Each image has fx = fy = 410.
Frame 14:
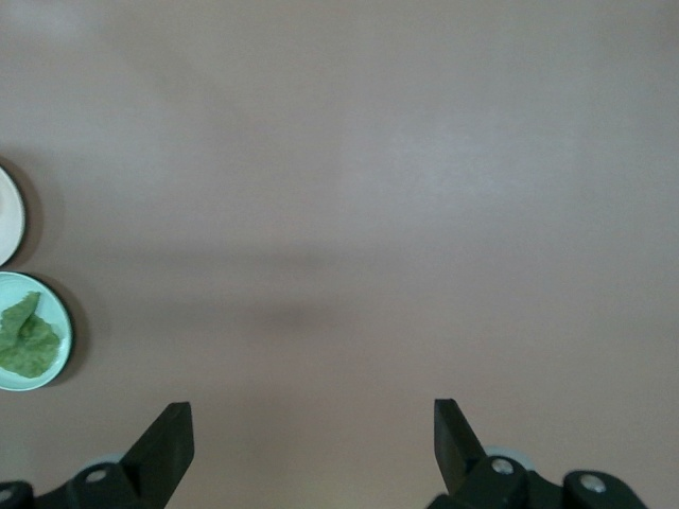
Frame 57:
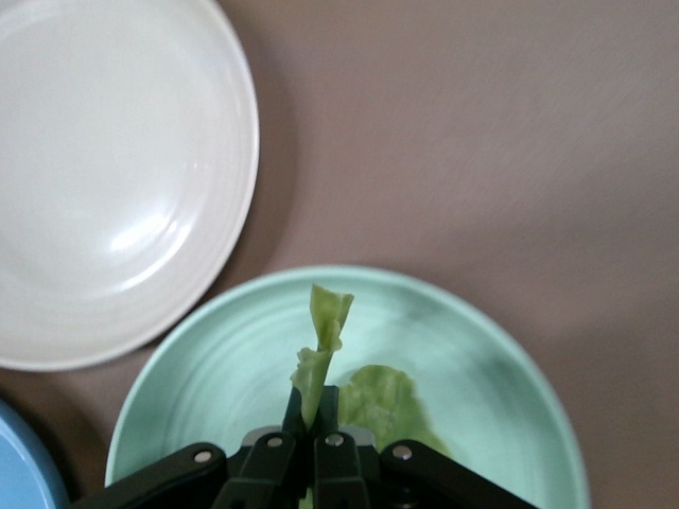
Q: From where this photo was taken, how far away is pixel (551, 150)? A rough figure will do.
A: Pixel (551, 150) sits about 19 cm away.
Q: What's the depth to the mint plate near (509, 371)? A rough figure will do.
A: Looks like 17 cm.
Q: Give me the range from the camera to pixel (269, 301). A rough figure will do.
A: Its depth is about 17 cm.
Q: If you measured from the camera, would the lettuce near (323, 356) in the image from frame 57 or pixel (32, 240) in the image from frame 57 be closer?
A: Should be the lettuce near (323, 356) in the image from frame 57.
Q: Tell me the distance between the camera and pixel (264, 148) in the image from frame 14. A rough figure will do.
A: Around 61 cm.
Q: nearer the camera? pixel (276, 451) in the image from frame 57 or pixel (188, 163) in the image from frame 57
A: Pixel (276, 451) in the image from frame 57 is nearer.
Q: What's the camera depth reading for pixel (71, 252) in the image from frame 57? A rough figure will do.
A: Roughly 20 cm.
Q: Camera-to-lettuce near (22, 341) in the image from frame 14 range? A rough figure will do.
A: Close to 66 cm.
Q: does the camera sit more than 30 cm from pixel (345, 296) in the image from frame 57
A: Nope.
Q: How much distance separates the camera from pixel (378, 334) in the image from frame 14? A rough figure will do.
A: Close to 63 cm.
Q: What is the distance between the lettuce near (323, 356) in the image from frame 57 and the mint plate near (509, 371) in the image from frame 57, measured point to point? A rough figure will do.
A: Somewhere around 8 cm.
